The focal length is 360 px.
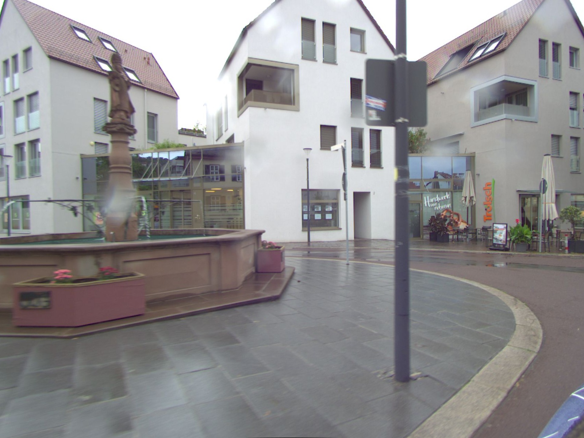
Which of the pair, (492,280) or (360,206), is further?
(360,206)

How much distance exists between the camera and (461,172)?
77.0ft

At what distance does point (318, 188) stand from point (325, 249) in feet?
19.8

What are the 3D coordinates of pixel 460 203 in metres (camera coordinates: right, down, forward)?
(10.99, -0.95, 23.55)

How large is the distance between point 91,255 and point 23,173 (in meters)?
25.6

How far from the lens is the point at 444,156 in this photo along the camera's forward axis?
23.4m

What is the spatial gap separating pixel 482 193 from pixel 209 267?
72.0 feet

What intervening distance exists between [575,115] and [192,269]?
29.2 metres

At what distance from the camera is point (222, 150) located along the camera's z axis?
20747 millimetres

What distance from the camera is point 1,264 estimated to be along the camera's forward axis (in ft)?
17.2

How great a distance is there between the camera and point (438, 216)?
22.7 m

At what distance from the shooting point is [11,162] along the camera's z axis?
82.3 feet

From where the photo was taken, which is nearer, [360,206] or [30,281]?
[30,281]

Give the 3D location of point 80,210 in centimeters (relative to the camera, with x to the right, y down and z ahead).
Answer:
(-437, -16, 748)

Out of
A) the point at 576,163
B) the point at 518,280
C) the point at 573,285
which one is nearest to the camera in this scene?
the point at 573,285

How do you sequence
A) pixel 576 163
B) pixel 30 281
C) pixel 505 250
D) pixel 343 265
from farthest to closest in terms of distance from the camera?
pixel 576 163, pixel 343 265, pixel 505 250, pixel 30 281

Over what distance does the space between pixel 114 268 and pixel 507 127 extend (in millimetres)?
23338

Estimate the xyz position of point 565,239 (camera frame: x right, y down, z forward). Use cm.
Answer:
(1221, 88, 1615)

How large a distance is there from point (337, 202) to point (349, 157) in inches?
105

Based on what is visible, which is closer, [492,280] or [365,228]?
[492,280]

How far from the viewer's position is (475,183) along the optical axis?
23.6 m

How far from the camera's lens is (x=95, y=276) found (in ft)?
16.5

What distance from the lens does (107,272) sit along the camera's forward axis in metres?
4.88
